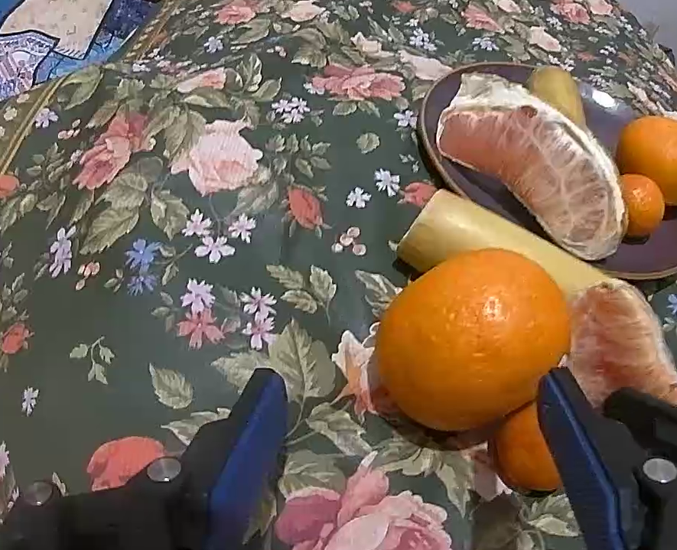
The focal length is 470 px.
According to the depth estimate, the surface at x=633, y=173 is 9in from the camera.
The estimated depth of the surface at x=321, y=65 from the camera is 12in.
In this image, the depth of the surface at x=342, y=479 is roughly 6in.
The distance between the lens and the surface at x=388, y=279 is 8in.
